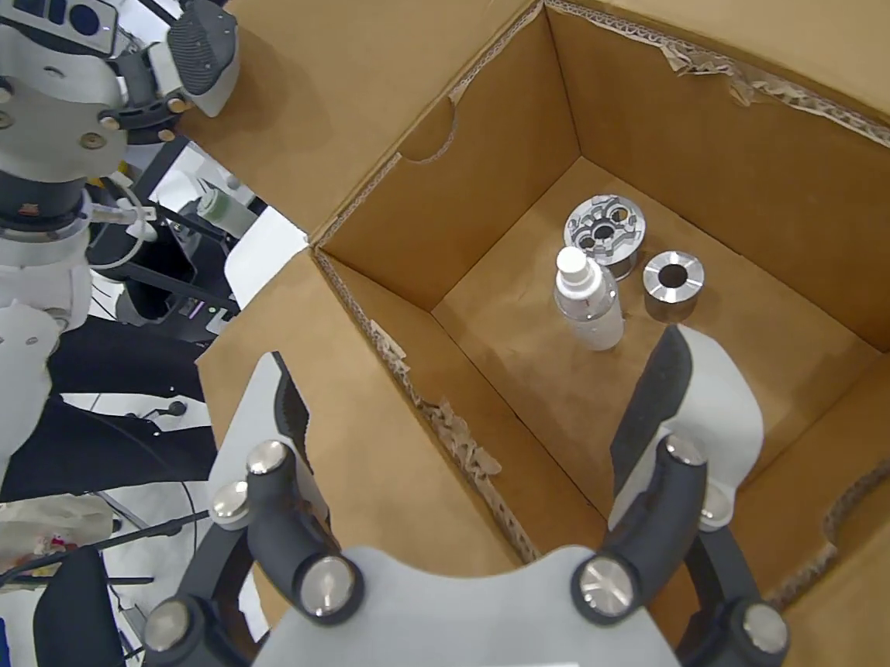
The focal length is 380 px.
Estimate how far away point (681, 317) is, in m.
0.295
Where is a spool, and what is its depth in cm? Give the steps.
Position in the image: (673, 276)
Opposite edges: (644, 286), (702, 286)
Size in pixels = 702 - 644 = 58 px
Actual size: about 3.9 cm
Depth = focal length * actual size / size in pixels = 380 * 3.9 / 58 = 25.6 cm
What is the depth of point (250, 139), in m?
0.235
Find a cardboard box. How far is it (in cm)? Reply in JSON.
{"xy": [780, 80], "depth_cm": 16.7}
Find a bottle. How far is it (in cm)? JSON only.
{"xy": [587, 298], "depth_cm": 22.1}
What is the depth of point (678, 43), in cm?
19.5
